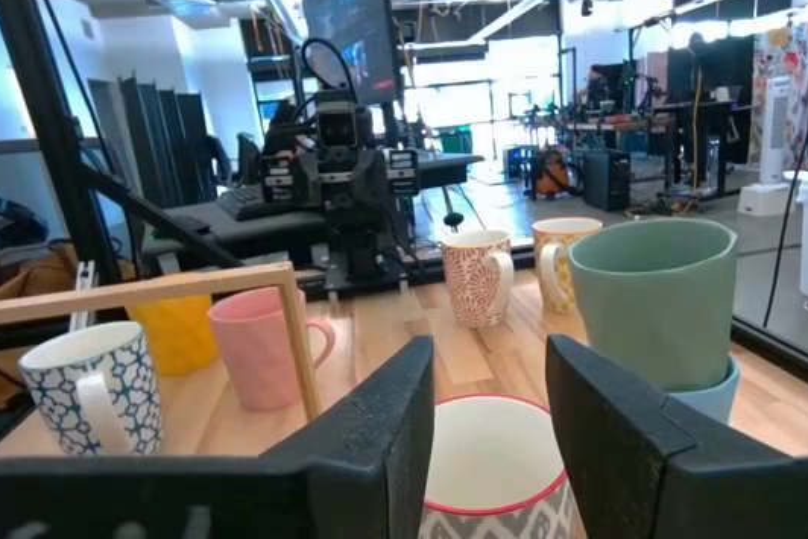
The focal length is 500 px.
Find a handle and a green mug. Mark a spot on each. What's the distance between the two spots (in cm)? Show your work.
Handle: pixel (104, 419), depth ~ 36.4 cm
Green mug: pixel (670, 319), depth ~ 25.2 cm
Gap across the image ~ 38.0 cm
Depth gap = 36.4 - 25.2 = 11.2 cm
Straight-line distance = sqrt(gap across the image**2 + depth gap**2) = sqrt(38.0**2 + 11.2**2) = 39.6 cm
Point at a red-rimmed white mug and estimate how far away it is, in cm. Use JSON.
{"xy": [498, 486], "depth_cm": 20.1}
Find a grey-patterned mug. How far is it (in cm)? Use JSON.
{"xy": [90, 372], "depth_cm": 36.1}
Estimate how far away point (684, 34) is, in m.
4.880
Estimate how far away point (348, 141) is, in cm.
57.8
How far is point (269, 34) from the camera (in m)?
4.629
